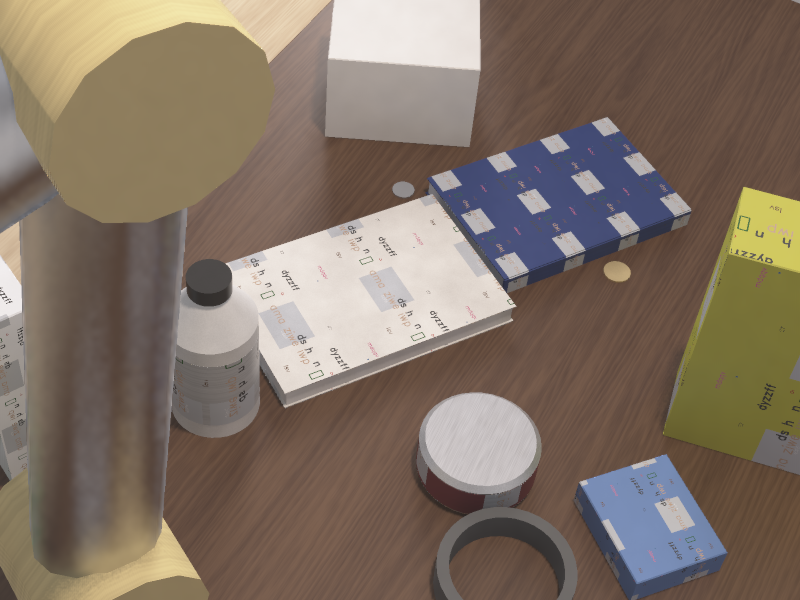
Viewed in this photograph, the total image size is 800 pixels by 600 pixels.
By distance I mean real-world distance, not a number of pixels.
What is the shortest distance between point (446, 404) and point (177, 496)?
0.196 m

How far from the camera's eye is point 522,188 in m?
1.144

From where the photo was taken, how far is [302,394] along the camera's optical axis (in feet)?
3.301

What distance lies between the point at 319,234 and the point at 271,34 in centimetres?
151.3

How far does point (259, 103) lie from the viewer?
527 millimetres

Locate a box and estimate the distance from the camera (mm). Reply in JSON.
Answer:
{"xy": [649, 527], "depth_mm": 931}

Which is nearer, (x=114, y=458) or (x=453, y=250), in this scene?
(x=114, y=458)

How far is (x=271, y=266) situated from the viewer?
1069mm

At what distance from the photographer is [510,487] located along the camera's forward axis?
936 millimetres

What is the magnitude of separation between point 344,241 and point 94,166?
59.4cm

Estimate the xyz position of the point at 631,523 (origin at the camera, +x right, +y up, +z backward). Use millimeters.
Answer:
(155, -150, -932)

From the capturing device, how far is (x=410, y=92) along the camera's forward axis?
1153mm

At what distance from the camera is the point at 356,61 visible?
113.0cm

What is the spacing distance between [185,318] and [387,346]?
17.6 cm

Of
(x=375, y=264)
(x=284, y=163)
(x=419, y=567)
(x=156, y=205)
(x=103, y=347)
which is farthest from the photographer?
(x=284, y=163)

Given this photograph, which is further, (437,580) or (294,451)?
(294,451)

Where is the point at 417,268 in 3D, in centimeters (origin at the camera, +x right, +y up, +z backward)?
(1.4, 2.4, -107.8)

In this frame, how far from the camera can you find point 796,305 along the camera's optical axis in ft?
2.881
